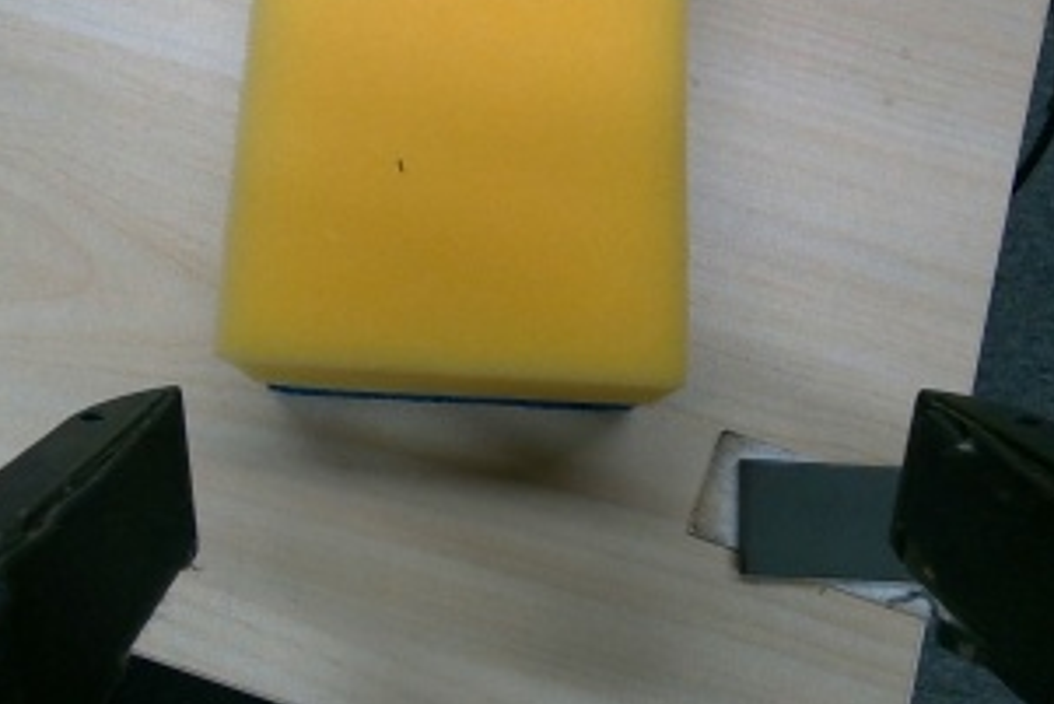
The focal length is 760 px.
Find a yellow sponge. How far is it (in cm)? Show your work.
Pixel: (453, 243)
Edge pixels: (236, 175), (684, 175)
Apparent span = 684 - 236 = 448 px
Physical span ≈ 7.1 cm
Distance from the camera = focal length · physical span / apparent span = 760 · 7.1 / 448 = 12.0 cm
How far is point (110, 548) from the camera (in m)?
0.073
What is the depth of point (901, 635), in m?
0.135
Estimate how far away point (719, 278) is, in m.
0.147
